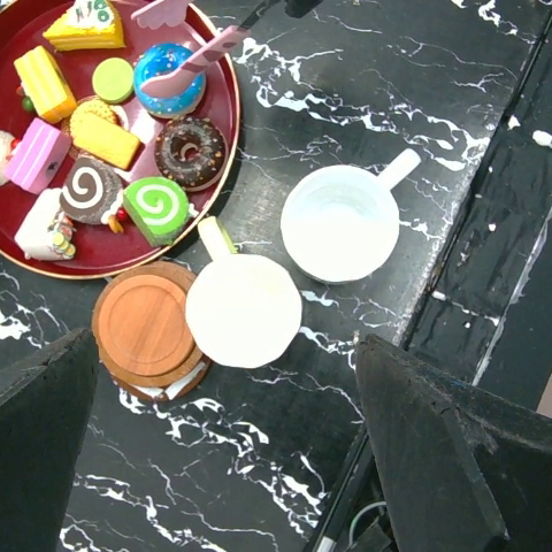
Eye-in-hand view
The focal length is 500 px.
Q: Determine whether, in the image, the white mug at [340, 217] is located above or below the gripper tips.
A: Above.
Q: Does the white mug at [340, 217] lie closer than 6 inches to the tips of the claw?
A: No.
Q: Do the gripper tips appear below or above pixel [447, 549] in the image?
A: Above.
